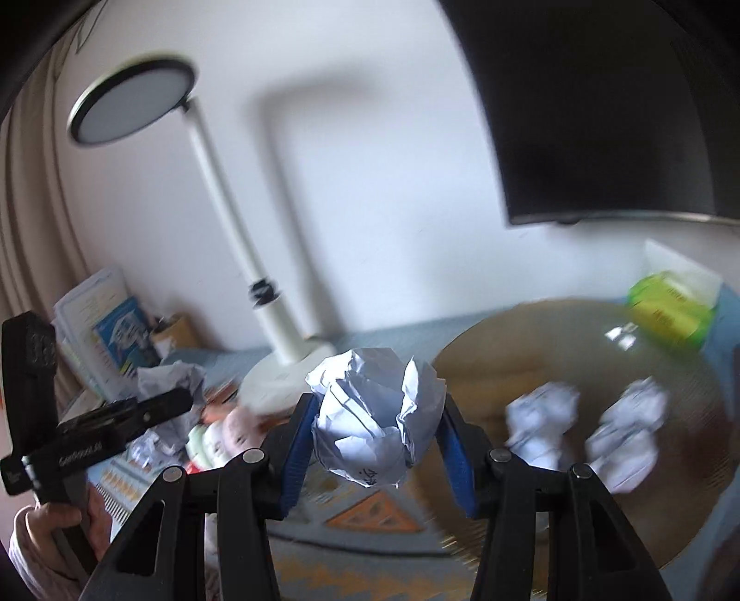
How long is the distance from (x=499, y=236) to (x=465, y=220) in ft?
0.174

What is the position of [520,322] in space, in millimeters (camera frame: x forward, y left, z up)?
(283, -161, 6)

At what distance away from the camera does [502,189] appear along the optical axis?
0.744 ft

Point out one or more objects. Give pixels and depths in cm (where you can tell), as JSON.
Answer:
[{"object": "round tray", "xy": [578, 333], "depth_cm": 25.7}, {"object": "green packet", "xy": [670, 309]}, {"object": "crumpled paper wad", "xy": [377, 415], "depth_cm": 9.7}]

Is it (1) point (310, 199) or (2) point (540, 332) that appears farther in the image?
(1) point (310, 199)

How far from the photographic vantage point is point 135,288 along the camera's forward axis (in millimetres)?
524

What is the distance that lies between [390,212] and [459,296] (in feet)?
0.514

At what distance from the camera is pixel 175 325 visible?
19.57 inches

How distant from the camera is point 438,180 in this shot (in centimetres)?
32.7

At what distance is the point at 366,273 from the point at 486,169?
0.747ft

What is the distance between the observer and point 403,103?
0.278 m

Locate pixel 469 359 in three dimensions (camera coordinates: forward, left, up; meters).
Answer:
(0.271, -0.096, -0.031)

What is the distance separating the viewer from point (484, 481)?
0.068m

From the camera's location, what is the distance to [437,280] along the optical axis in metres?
0.403

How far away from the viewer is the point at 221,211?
31.7cm

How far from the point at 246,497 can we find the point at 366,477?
0.049 m

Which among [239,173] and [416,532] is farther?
[239,173]
